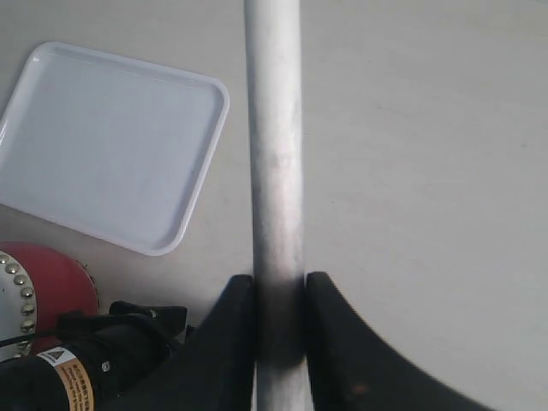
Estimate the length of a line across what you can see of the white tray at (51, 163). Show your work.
Real size ≈ 20.1 cm
Edges: (74, 229), (134, 60)
Size in pixels = √((134 − 74)² + (229 − 60)²) = 179 px
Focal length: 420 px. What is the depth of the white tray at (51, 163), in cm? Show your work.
Distance from the camera = focal length × real size / size in pixels = 420 × 20.1 / 179 = 47.2 cm
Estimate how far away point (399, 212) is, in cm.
39.2
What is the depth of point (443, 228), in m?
0.381
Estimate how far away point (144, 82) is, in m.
0.479
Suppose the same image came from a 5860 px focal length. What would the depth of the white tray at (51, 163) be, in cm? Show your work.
Distance from the camera = focal length × real size / size in pixels = 5860 × 20.1 / 179 = 658.0 cm
